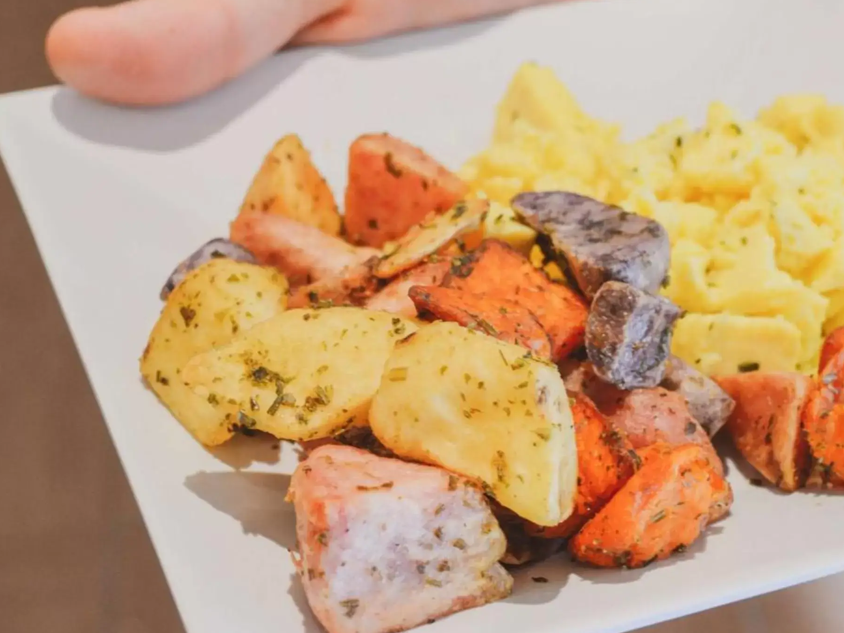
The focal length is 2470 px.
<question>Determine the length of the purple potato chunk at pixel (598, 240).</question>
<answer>3.8 centimetres.</answer>
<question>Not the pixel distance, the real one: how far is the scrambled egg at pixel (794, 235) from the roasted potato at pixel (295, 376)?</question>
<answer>13.4 centimetres.</answer>
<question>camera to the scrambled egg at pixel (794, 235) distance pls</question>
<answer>58.6 centimetres.</answer>
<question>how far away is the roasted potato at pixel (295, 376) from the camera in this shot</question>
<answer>51.8 centimetres.</answer>
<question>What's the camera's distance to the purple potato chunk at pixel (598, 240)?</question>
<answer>55.4 centimetres.</answer>
